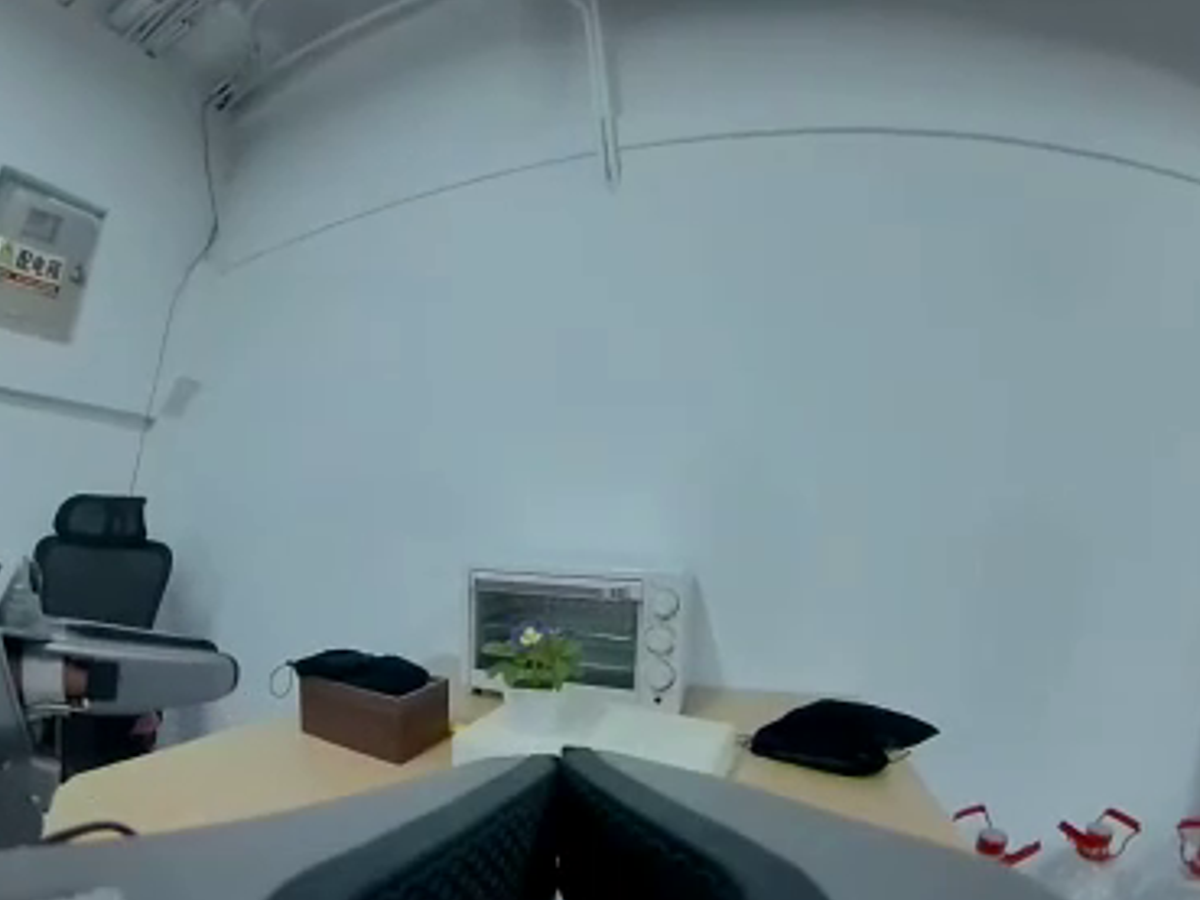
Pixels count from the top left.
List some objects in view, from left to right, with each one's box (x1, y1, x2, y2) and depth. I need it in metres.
- brown box: [299, 679, 449, 764]; 0.627 m
- white toaster oven: [465, 569, 693, 712]; 0.827 m
- green potted plant: [481, 624, 582, 734]; 0.598 m

